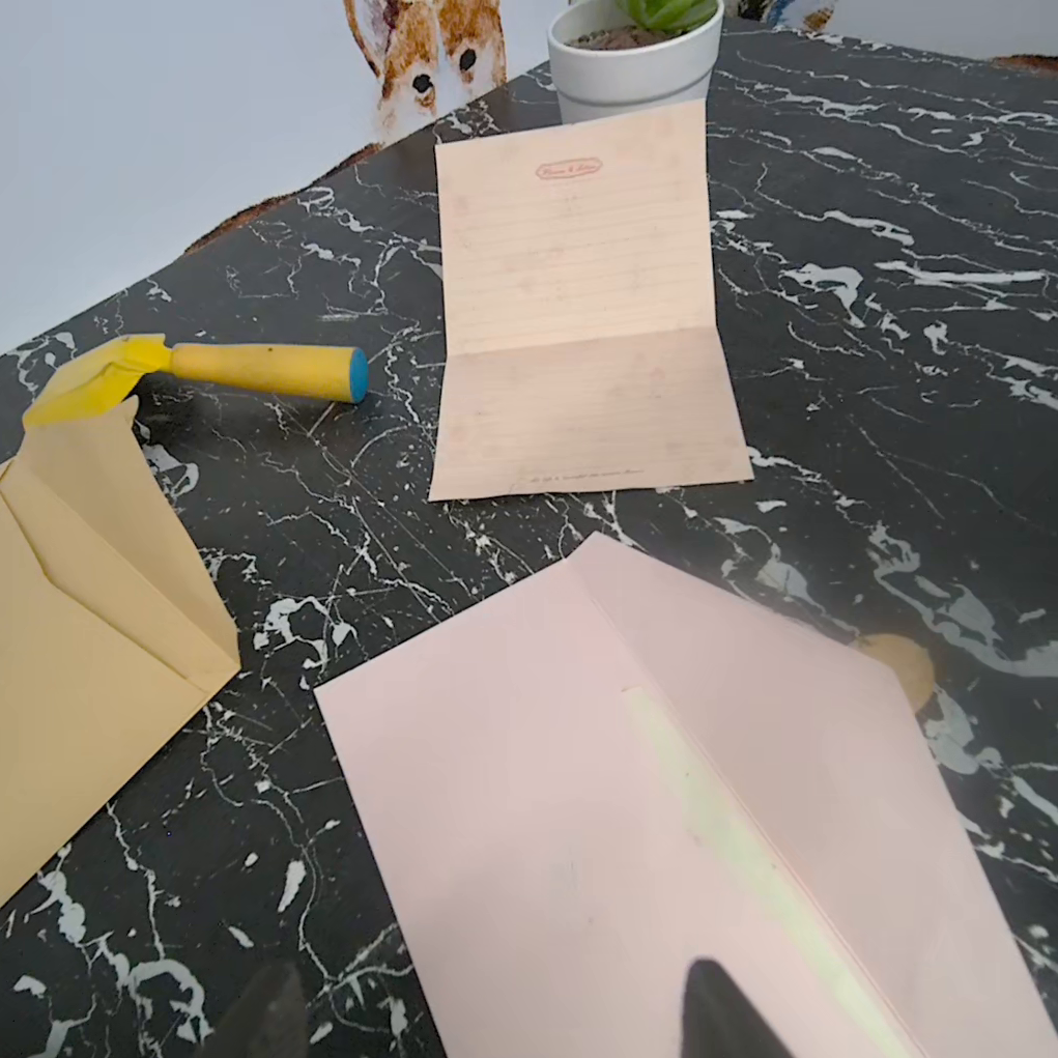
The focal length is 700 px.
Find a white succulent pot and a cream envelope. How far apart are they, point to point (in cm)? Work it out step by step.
White succulent pot: pixel (609, 84), depth ≈ 35.5 cm
Cream envelope: pixel (35, 636), depth ≈ 29.7 cm
Gap across the image ≈ 36.5 cm
Depth gap = 35.5 − 29.7 = 5.8 cm
Distance = √(gap across the image² + depth gap²) = √(36.5² + 5.8²) = 37.0 cm
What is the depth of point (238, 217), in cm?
51.7
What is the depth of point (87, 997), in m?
0.214
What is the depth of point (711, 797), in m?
0.218
